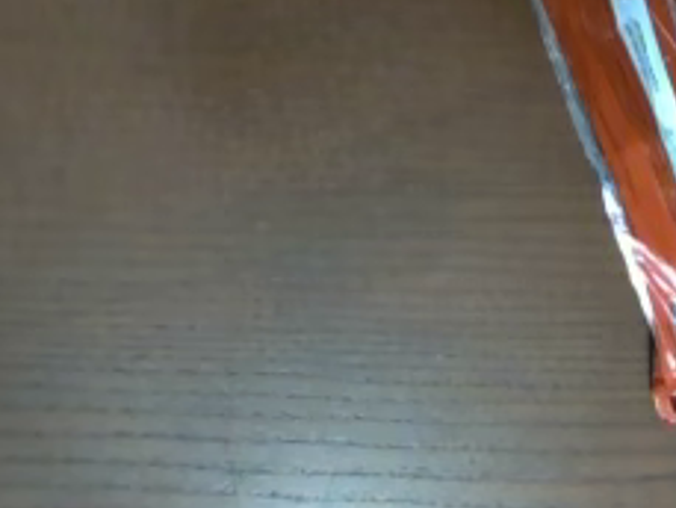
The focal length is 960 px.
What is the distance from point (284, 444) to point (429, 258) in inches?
2.50

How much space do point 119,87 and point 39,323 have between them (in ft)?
0.21

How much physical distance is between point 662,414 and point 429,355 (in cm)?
6.6

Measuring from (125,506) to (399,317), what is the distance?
9.0 cm

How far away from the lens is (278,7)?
245 mm

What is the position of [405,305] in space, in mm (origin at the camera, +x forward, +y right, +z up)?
(255, 18, -14)

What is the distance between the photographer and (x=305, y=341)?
25.5 cm

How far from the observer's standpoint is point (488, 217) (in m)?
0.25

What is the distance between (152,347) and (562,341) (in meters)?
0.11

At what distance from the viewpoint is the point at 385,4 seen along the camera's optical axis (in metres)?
0.25

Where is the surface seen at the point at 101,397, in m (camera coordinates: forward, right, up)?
(0.255, -0.061, -0.038)

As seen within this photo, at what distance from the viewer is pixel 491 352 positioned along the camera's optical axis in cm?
25.7

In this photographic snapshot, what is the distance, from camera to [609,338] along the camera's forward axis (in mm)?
257

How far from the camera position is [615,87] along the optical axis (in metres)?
0.23

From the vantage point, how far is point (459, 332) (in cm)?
25.6

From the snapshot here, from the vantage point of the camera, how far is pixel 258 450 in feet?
0.85

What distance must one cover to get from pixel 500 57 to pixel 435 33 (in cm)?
1.8

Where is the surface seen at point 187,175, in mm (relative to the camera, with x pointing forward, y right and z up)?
(249, -37, 19)
